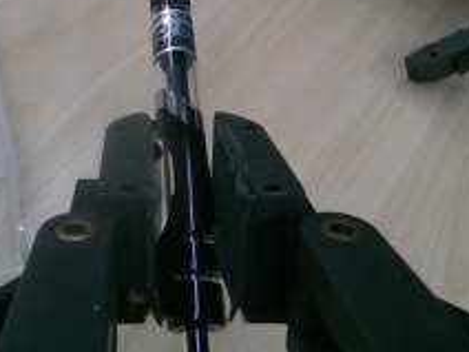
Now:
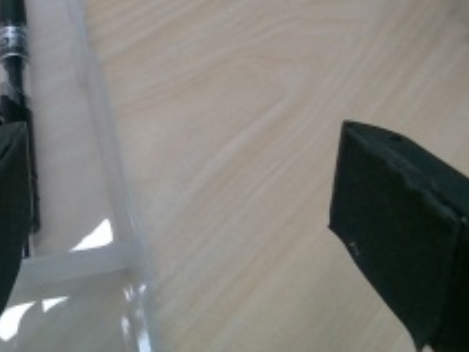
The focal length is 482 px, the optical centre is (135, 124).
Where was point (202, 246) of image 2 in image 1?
[76, 155]
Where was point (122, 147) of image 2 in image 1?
[10, 78]
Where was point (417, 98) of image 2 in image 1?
[281, 29]
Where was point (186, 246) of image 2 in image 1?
[63, 156]
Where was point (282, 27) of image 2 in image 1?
out of view
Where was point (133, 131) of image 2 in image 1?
[21, 64]
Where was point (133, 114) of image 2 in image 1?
[21, 50]
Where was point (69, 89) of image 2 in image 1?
out of view
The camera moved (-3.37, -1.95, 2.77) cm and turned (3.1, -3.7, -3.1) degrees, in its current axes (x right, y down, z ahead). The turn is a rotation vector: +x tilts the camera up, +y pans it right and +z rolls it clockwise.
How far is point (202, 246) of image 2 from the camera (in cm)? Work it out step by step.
Match in image 1: (76, 155)
Lens distortion: small
Without the rotation = (76, 155) rotated by (-3.1, 3.7, 3.1) degrees = (105, 179)
Parallax in x = 105 - 202 = -97 px
Pixels from centre = 105 - 135 = -30 px
Depth = (focal length × move right - pixels from centre × move ahead) / parallax = (482 × (-3.37) - (-30) × 2.77) / (-97) = (-1624.34 - (-83.1)) / (-97) = -1541.24 / (-97) = 15.9 cm
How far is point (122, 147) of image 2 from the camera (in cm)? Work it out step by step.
Match in image 1: (10, 78)
Lens distortion: small
Without the rotation = (10, 78) rotated by (-3.1, 3.7, 3.1) degrees = (45, 99)
Parallax in x = 45 - 122 = -77 px
Pixels from centre = 45 - 135 = -90 px
Depth = (focal length × move right - pixels from centre × move ahead) / parallax = (482 × (-3.37) - (-90) × 2.77) / (-77) = (-1624.34 - (-249.3)) / (-77) = -1375.04 / (-77) = 17.9 cm
